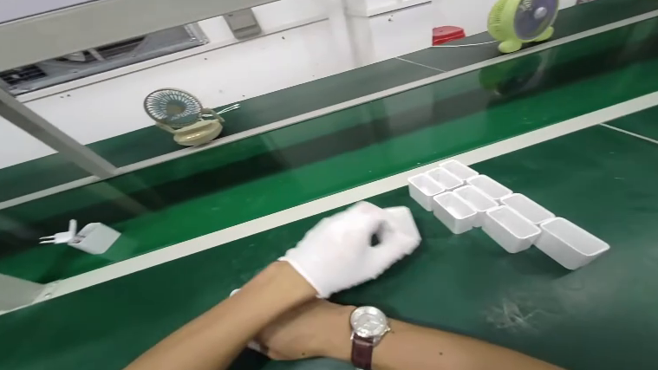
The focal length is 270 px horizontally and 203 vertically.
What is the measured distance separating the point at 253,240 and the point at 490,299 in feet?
1.167

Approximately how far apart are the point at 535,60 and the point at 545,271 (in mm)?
1116

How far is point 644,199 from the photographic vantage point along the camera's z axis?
406 millimetres

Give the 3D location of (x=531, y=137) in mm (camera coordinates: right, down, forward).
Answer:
(404, -127, 531)

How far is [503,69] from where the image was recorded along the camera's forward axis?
0.982 meters

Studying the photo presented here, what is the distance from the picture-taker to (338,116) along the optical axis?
2049 mm

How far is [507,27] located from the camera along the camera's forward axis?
0.799m

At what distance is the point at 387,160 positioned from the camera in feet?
1.892

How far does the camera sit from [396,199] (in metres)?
0.494

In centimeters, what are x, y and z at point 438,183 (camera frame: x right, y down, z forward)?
(17.9, -0.3, 44.9)

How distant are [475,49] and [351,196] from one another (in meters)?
1.247

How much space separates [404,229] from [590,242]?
0.674 feet

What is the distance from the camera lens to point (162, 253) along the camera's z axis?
19.59 inches

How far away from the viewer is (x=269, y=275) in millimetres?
298

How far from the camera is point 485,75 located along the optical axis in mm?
1015

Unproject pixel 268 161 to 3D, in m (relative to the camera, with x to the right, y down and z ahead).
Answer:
(-0.209, -0.111, 0.934)
